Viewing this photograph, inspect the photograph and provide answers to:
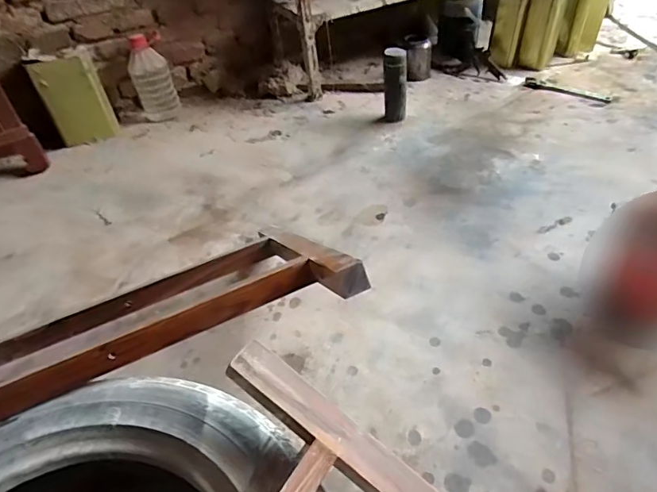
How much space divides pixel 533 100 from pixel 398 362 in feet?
3.453

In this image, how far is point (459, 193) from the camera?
1147 mm

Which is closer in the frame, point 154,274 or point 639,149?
point 154,274

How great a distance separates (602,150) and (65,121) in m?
1.554

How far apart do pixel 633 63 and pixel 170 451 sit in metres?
1.860

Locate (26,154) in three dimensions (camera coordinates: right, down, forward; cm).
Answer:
(-85.3, -26.1, 140.7)

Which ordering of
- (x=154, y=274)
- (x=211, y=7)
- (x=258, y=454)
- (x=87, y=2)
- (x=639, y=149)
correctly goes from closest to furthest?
(x=258, y=454) < (x=154, y=274) < (x=639, y=149) < (x=87, y=2) < (x=211, y=7)

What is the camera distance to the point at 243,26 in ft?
5.327

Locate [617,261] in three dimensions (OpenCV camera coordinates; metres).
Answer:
(0.541, 0.029, 0.835)

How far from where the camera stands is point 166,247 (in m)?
1.113

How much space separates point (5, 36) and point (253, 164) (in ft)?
2.449

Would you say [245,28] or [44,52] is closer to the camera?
[44,52]

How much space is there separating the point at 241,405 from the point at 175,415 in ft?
0.253

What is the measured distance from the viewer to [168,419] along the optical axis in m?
0.576

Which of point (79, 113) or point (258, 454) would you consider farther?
point (79, 113)

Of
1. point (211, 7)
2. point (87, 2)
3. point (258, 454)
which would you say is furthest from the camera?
point (211, 7)

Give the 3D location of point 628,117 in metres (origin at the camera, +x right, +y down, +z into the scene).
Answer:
(0.892, -0.381, 1.322)

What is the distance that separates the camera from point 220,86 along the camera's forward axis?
1682mm

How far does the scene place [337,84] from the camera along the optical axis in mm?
1618

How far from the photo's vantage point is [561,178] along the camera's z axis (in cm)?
115.0

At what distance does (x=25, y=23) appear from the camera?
52.95 inches

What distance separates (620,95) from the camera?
4.641 feet

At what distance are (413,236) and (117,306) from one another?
2.012ft
